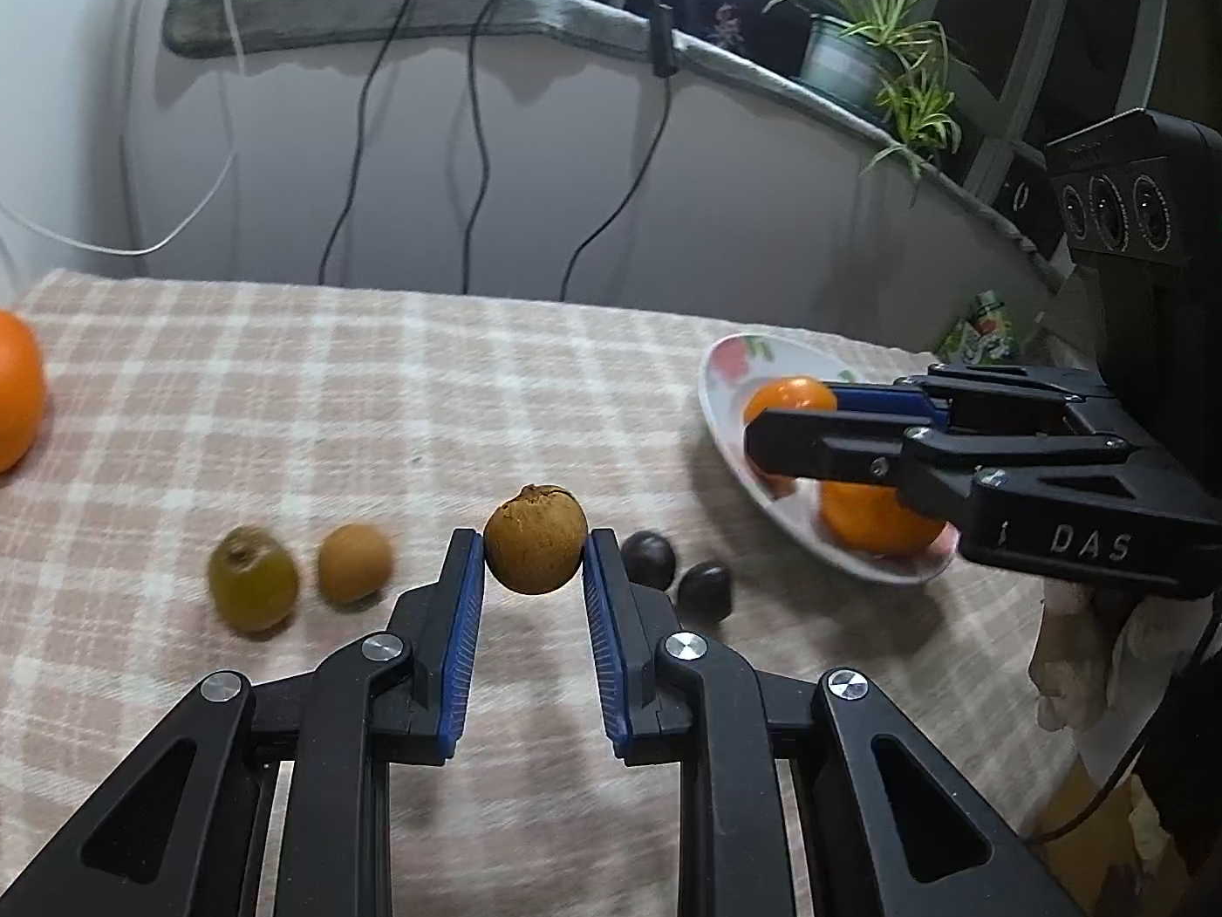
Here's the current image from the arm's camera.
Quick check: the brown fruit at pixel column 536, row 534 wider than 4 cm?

Nope.

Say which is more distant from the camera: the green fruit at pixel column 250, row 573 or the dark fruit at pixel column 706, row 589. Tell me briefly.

The dark fruit, by depth.

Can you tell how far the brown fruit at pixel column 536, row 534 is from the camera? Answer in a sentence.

The camera is 11.7 cm from the brown fruit at pixel column 536, row 534.

